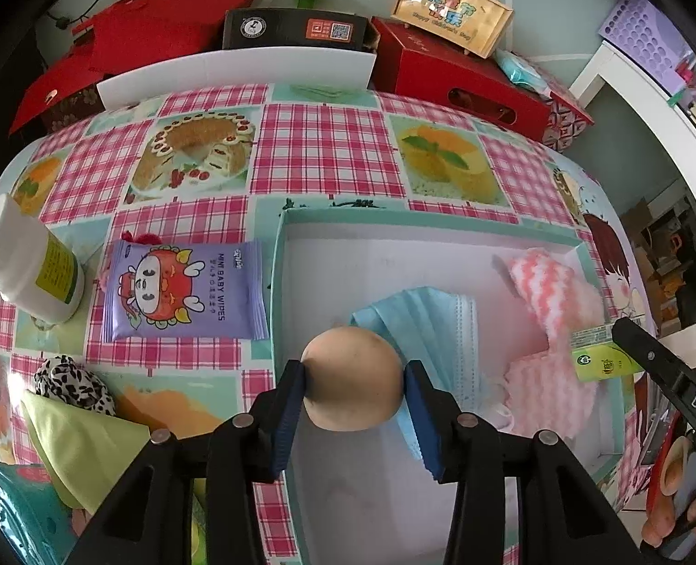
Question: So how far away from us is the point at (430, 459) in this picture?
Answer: roughly 0.067 metres

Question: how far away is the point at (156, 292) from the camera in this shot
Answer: roughly 0.131 metres

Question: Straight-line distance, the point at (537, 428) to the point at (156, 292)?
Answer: roughly 0.271 metres

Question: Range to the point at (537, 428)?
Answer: roughly 0.154 metres

